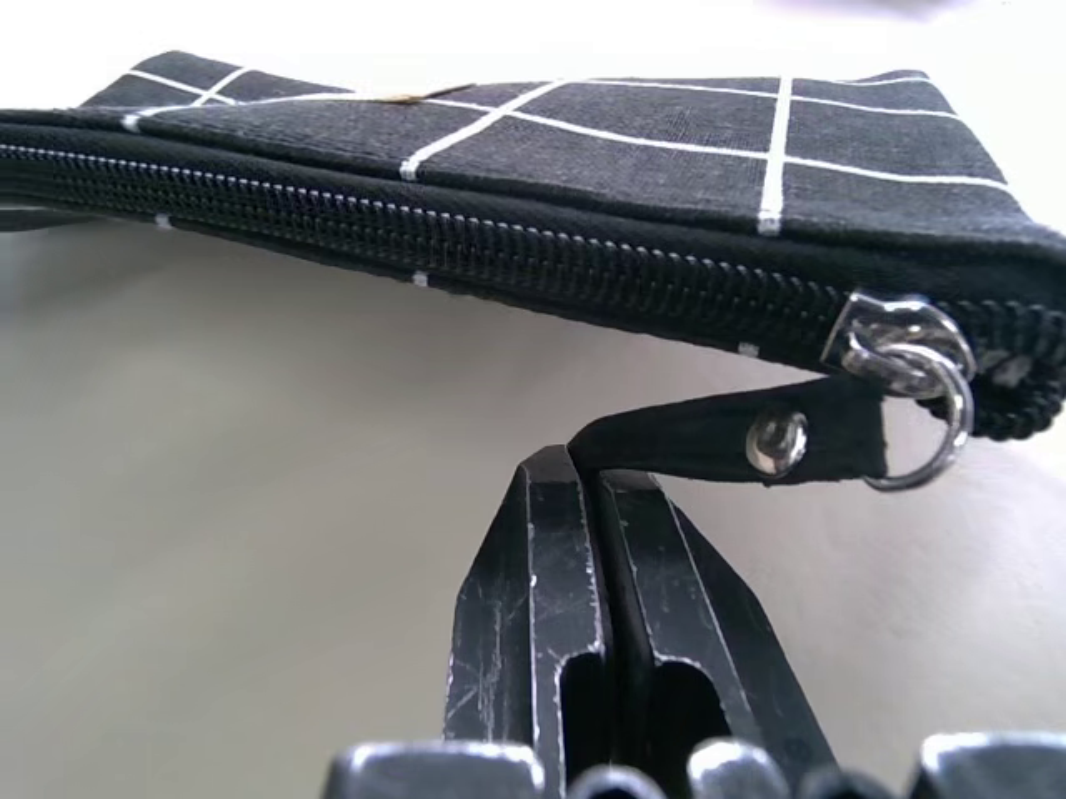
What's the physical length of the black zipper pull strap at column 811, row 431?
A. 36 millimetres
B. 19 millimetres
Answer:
A
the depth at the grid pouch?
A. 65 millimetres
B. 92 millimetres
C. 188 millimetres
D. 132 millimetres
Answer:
A
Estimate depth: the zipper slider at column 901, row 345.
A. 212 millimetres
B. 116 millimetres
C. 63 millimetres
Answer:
C
